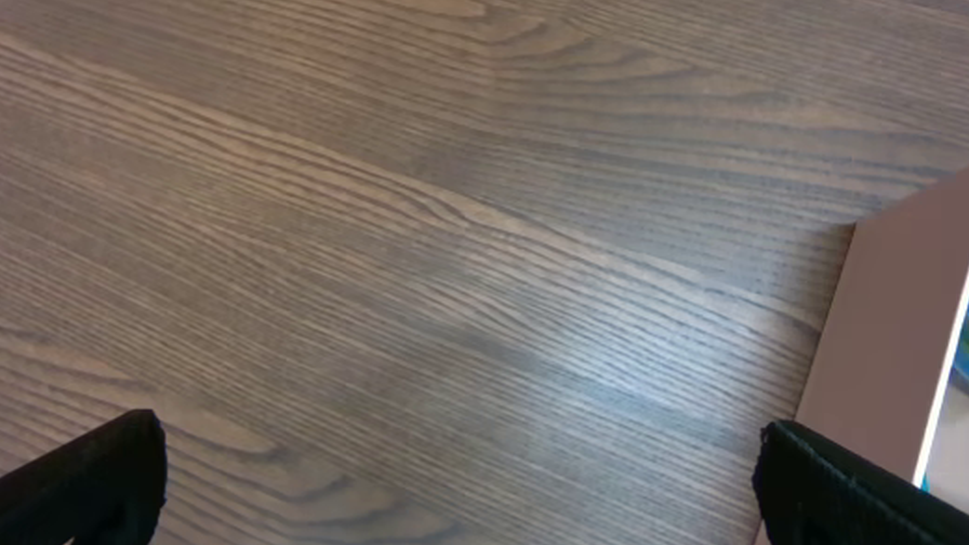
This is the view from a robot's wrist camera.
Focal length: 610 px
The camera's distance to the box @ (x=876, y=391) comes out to 24.0 cm.
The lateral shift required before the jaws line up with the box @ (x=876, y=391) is 16.5 cm right.
